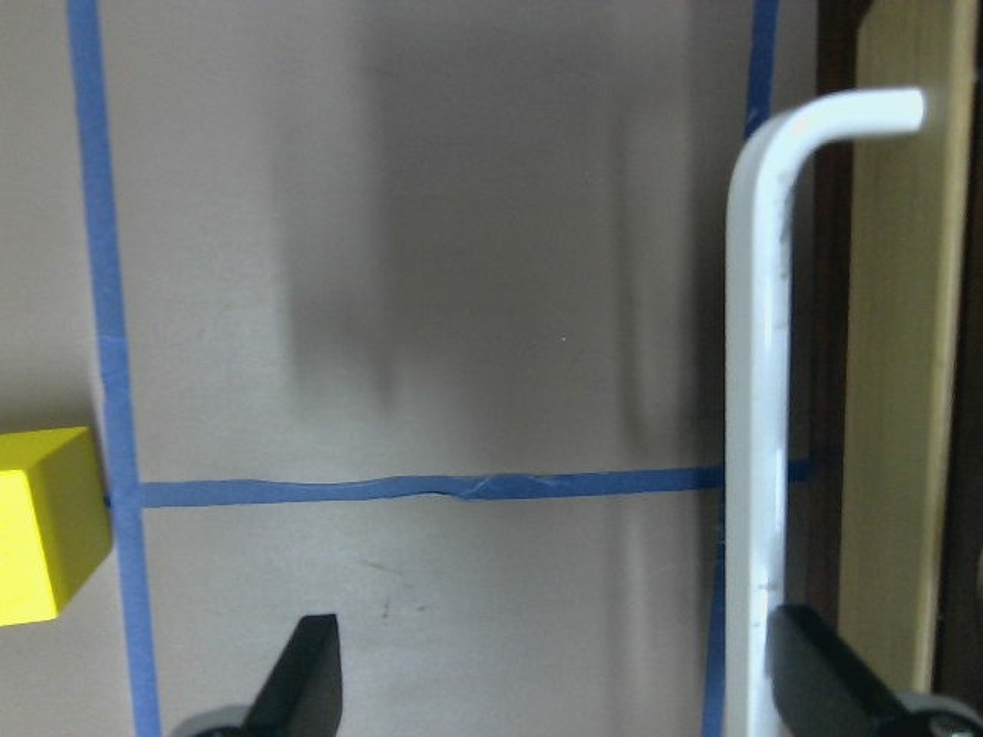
### What are the components, in centimetres, of the vector that starts at the fingertips and ends at the whitish handle? Use camera axes x right, y down, z forward.
(4.7, -10.3, -0.8)

